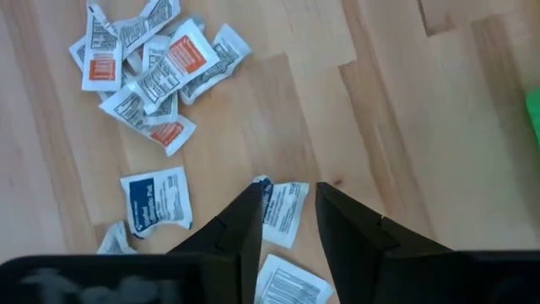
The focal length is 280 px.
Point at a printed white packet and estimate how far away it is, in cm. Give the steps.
Pixel: (156, 190)
Edges: (127, 208), (188, 197)
Size in pixels = √((188 − 127)² + (208 − 197)²) = 62 px
Real size ≈ 4.6 cm
Depth = focal length × real size / size in pixels = 280 × 4.6 / 62 = 20.8 cm
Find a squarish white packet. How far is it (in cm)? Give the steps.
Pixel: (190, 57)
Edges: (136, 93), (205, 39)
Size in pixels = √((205 − 136)² + (93 − 39)²) = 88 px
Real size ≈ 5.9 cm
Depth = focal length × real size / size in pixels = 280 × 5.9 / 88 = 18.8 cm
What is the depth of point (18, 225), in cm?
22.0
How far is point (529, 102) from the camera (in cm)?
15.8
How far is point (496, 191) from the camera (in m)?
0.165
